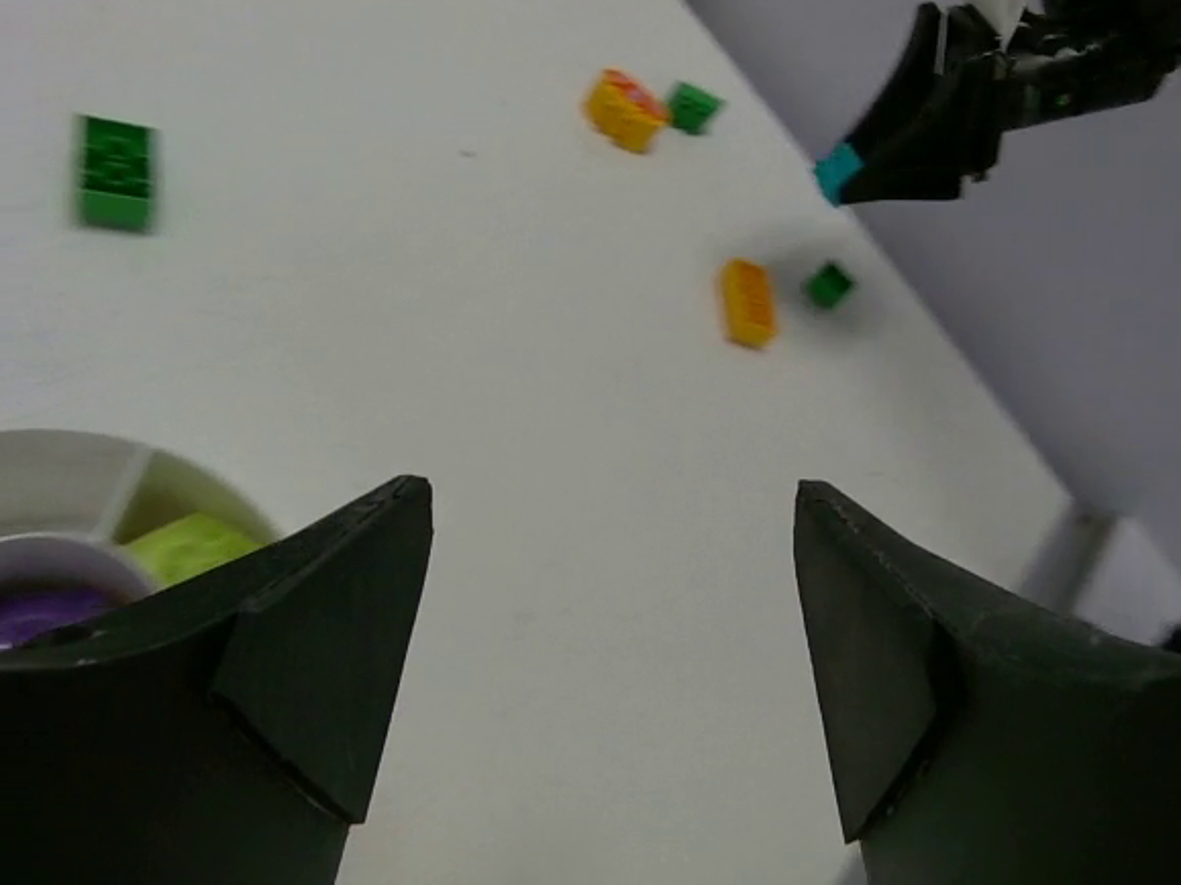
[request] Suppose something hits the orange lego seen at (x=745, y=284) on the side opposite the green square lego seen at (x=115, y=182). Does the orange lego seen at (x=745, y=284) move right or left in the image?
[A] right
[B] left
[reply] [B]
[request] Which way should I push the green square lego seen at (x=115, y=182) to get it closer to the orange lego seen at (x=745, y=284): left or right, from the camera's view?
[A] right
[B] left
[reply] [A]
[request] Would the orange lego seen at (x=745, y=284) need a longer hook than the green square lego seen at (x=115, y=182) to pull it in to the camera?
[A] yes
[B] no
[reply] [A]
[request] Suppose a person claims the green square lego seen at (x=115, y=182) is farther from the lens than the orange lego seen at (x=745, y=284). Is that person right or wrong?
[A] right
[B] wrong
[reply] [B]
